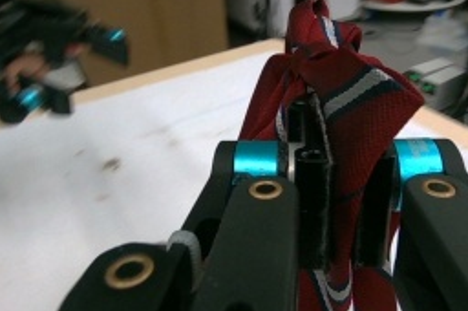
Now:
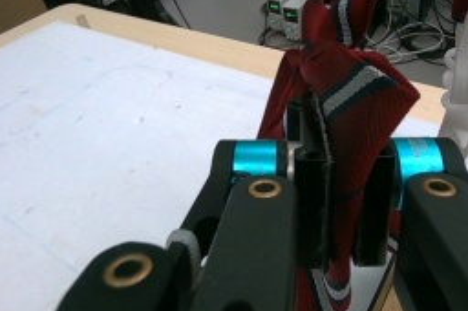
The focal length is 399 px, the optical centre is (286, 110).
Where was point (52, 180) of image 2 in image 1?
hidden
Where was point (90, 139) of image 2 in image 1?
hidden
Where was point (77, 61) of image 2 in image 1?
hidden
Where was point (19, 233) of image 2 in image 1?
hidden
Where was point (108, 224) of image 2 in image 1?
hidden
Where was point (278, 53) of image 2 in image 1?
[434, 114]
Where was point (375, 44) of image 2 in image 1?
out of view
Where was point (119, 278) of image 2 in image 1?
on the gripper
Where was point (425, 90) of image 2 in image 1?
out of view
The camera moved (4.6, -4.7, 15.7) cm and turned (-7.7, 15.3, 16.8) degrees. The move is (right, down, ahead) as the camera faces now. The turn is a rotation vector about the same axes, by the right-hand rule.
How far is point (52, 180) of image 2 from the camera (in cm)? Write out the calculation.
Match in image 1: hidden, so can't triangulate
Depth by eye ≈ 28.9 cm
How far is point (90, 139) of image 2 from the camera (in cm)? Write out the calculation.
Match in image 1: hidden, so can't triangulate
Depth by eye ≈ 32.0 cm
